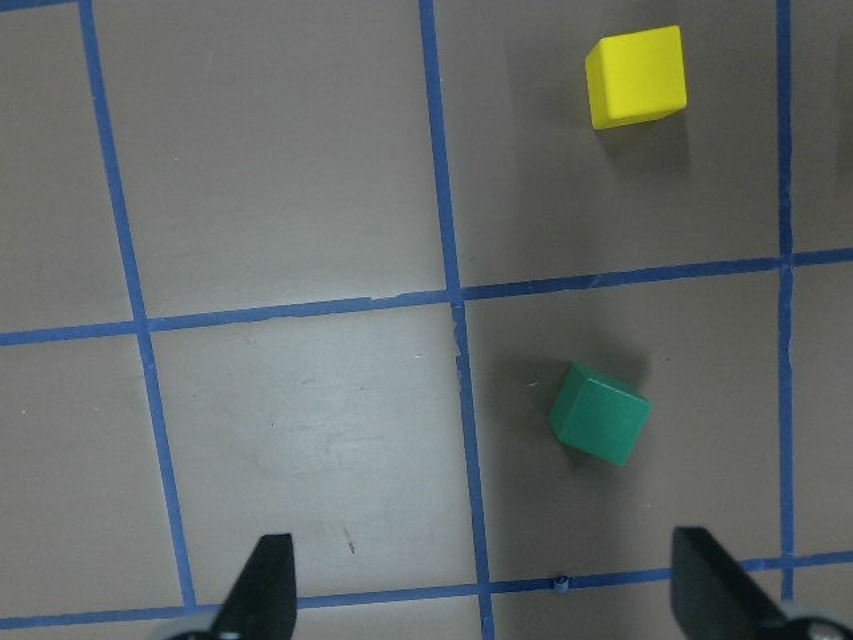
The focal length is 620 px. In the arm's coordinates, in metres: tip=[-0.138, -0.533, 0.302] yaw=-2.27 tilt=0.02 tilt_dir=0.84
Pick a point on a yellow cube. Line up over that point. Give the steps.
Yellow cube: pixel (635, 70)
Spot straight below the gripper: (458, 352)
Error right in the image ≈ 0.112 m
Error up in the image ≈ 0.186 m
Image right, in the arm's axes = (cos(yaw), sin(yaw)) = (cos(-2.27), sin(-2.27)) = (-0.644, -0.765)
Image up, in the arm's axes = (-sin(yaw), cos(yaw)) = (0.765, -0.644)
Move = error right × image right + error up × image up = 0.112 × (-0.644, -0.765) + 0.186 × (0.765, -0.644) = (0.070, -0.205) m
New position = tip + move = (-0.138, -0.533) + (0.070, -0.205) = (-0.068, -0.738) m
Length of the move = √(0.070² + (-0.205)²) = 0.217 m
Already lined up (within 0.02 m)? 0.217 ≥ 0.02, so no
